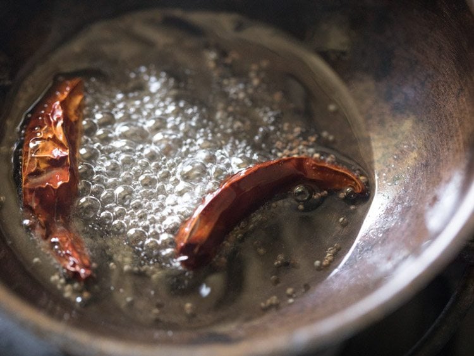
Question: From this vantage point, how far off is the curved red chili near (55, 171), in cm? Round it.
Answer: 23 cm

